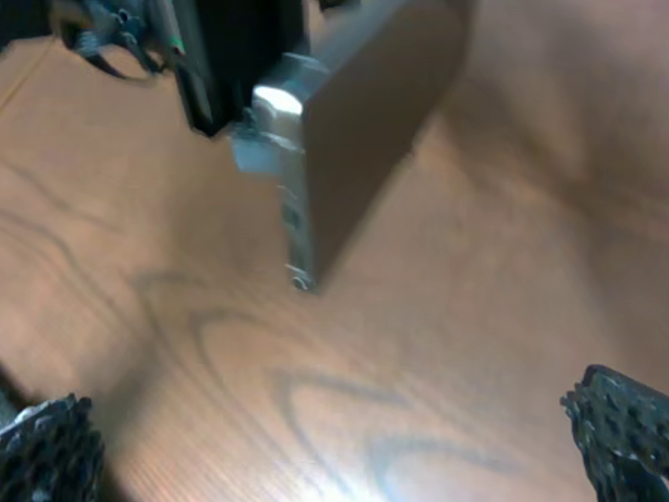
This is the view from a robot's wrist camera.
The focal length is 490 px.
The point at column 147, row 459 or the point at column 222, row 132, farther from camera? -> The point at column 147, row 459
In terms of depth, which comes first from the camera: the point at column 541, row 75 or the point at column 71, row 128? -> The point at column 541, row 75
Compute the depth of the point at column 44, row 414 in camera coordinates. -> 7.9 centimeters
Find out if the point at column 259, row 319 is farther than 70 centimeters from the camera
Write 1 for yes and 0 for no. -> 0
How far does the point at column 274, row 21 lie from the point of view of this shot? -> 21.0 centimeters
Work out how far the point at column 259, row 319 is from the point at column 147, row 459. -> 15.6 centimeters
